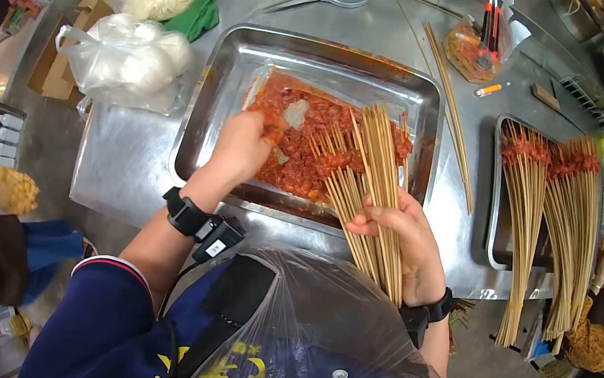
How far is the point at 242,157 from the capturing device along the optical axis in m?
0.28

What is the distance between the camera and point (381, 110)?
0.26m

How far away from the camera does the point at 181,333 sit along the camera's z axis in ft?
0.54

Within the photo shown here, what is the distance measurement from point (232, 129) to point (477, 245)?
0.46 meters

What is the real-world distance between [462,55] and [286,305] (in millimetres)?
512

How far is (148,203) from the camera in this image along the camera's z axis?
0.39 metres

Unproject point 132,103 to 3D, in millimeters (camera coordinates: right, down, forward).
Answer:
(-274, -139, 345)

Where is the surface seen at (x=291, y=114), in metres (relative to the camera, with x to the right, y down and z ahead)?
(-0.016, -0.120, 0.412)

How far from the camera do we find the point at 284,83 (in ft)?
1.28

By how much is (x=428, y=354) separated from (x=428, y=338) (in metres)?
0.03

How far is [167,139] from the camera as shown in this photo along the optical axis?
0.41 m

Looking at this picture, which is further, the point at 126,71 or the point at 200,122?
the point at 200,122

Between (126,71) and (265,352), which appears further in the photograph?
(126,71)

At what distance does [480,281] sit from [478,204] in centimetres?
14.6

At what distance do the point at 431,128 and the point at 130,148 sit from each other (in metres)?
0.52

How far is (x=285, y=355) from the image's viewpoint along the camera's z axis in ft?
0.51

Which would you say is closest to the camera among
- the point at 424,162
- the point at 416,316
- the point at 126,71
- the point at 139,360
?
the point at 139,360

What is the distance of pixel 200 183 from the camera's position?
27.6cm

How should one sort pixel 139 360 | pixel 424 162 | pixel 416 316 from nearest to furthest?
1. pixel 139 360
2. pixel 416 316
3. pixel 424 162

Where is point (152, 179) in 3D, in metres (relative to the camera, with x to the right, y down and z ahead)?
(-0.256, -0.016, 0.399)

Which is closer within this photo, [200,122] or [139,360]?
[139,360]

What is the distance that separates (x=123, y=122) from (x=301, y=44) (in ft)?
1.18

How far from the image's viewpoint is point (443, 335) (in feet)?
0.91
